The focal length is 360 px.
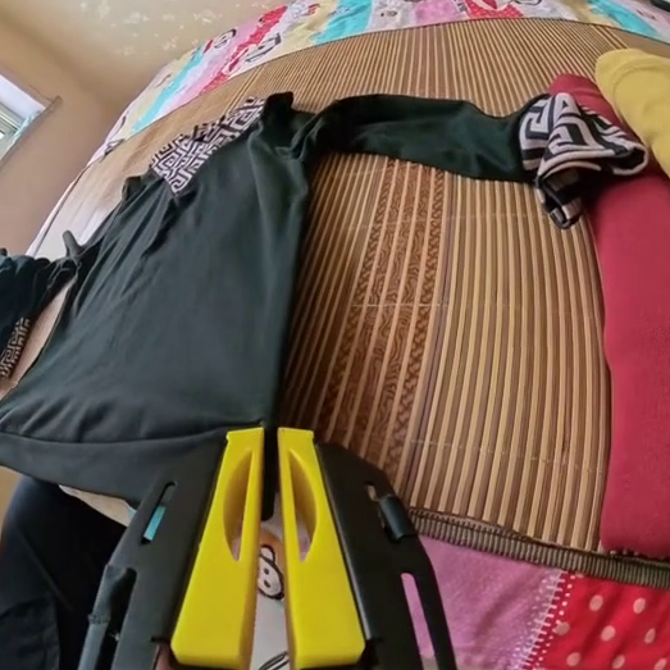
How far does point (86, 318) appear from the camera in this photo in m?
0.43

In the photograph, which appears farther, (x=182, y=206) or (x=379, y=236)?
(x=182, y=206)

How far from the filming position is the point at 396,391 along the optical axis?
22.6 centimetres

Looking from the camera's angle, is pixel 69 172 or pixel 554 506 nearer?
pixel 554 506

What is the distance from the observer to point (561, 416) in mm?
182

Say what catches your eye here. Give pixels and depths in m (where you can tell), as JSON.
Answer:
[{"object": "patterned cuff", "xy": [574, 141]}, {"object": "red pillow", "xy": [660, 365]}, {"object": "woven mat", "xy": [443, 328], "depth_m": 0.238}, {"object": "black long sleeve", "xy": [160, 314], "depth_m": 0.348}]

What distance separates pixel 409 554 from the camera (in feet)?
0.23

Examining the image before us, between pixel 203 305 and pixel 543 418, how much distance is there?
28.9cm

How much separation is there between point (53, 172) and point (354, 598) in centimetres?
191.3

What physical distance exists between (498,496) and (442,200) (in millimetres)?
236

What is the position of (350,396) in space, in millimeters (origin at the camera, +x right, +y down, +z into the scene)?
(11, 40, 235)

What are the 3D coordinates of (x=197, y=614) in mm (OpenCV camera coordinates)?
(-24, 51, 49)

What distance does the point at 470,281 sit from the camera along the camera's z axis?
250 millimetres

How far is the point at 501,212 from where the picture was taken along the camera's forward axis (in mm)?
273

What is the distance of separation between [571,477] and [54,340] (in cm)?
62.5

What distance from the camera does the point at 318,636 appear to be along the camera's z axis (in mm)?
49

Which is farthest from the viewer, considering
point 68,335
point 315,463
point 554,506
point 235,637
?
point 68,335

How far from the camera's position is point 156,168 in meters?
0.57
